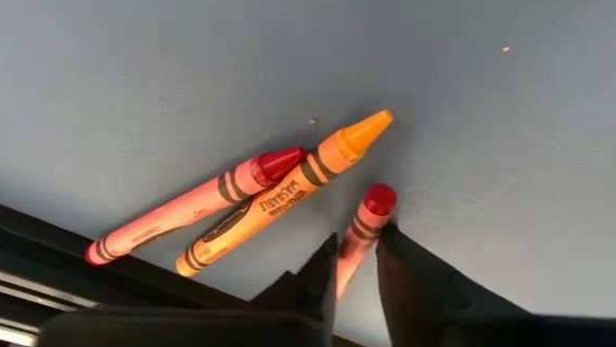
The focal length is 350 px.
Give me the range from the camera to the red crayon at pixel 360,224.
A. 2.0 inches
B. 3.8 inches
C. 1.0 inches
B
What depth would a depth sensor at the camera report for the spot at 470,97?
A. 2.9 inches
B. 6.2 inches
A
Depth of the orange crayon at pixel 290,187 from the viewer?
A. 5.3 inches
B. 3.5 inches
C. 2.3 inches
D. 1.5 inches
B
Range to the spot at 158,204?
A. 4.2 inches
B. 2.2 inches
A
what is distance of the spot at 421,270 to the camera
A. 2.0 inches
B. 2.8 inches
B
